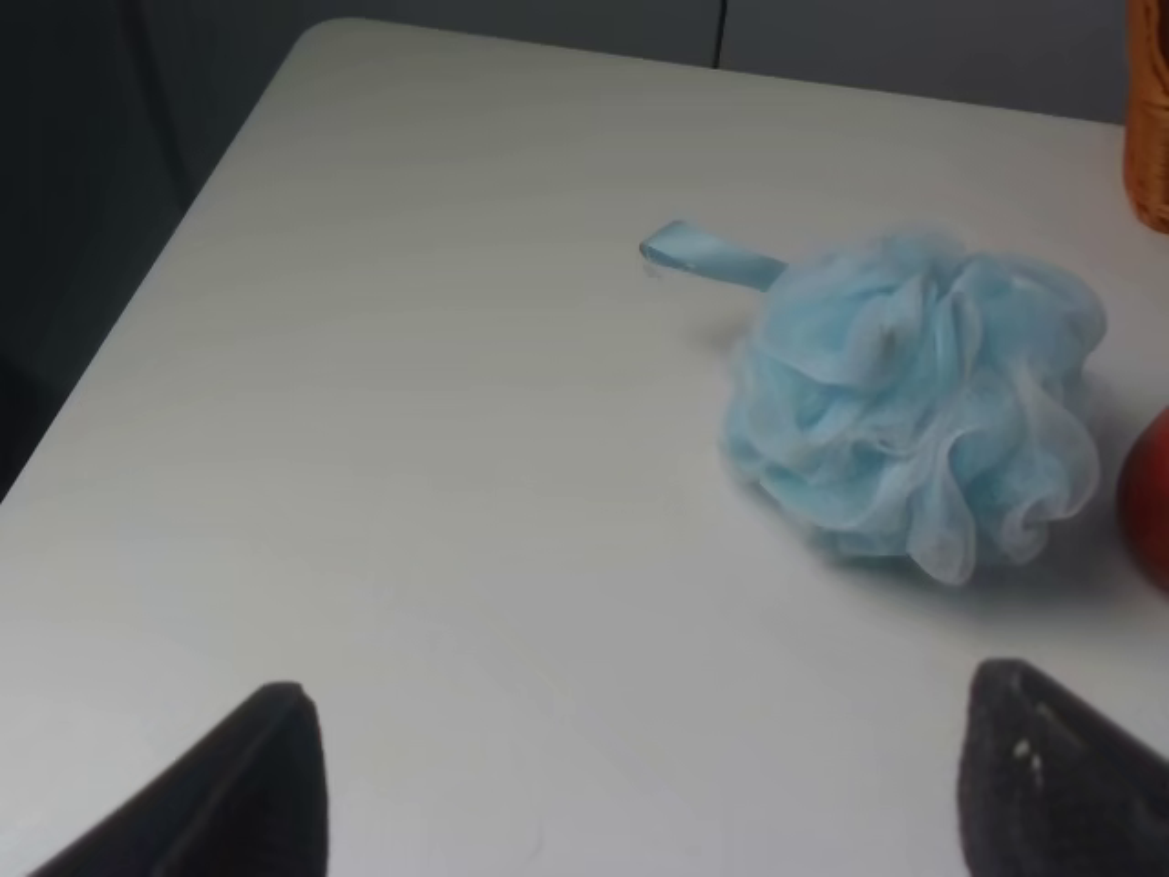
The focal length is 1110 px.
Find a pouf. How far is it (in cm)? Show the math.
Position in the image: (914, 404)
Opposite edges: (861, 557), (876, 241)
Size in pixels = √((876 - 861)² + (557 - 241)²) = 316 px
Real size ≈ 10.7 cm
Distance = focal length · real size / size in pixels = 1110 · 10.7 / 316 = 37.6 cm
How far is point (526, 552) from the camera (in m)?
0.39
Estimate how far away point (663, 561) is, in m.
0.40
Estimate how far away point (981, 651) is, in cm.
37.6
